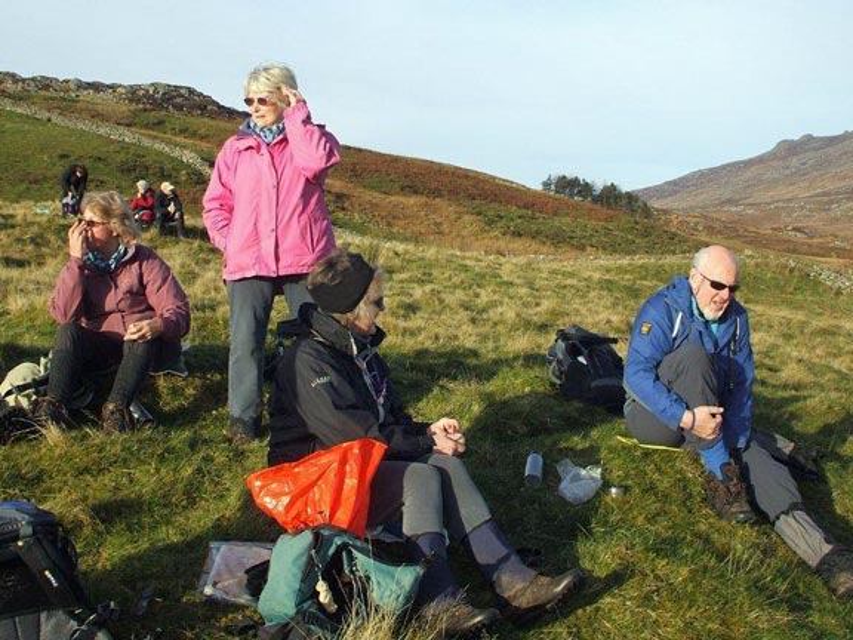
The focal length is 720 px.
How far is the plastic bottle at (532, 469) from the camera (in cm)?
477.7
